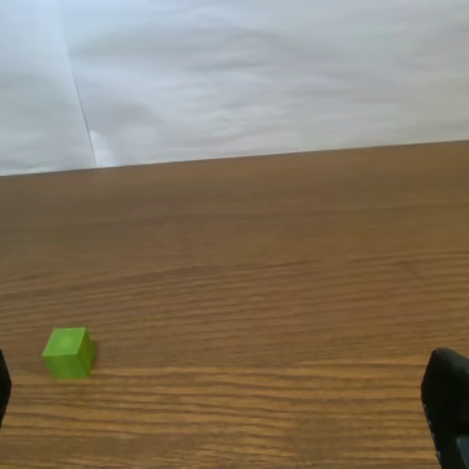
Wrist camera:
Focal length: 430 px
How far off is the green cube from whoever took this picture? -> 30.3 centimeters
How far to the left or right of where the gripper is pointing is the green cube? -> 11.4 centimeters to the left
